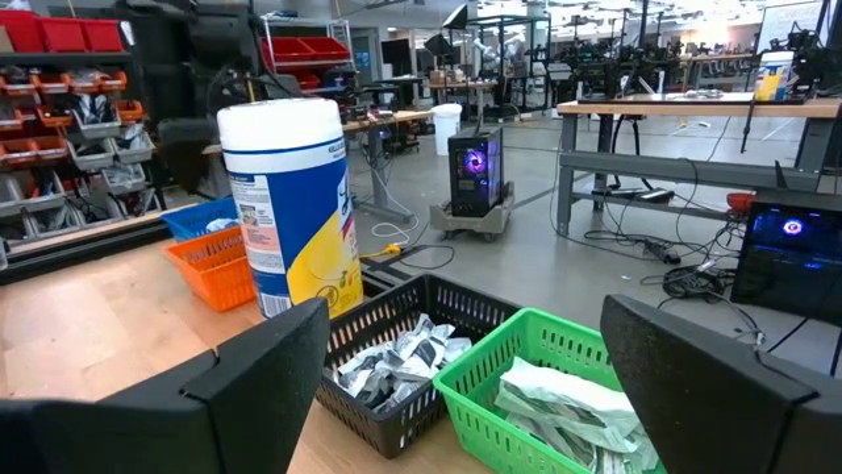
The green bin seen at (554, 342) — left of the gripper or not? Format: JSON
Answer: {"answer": false}
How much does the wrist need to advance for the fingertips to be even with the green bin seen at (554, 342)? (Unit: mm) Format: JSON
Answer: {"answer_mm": 172}
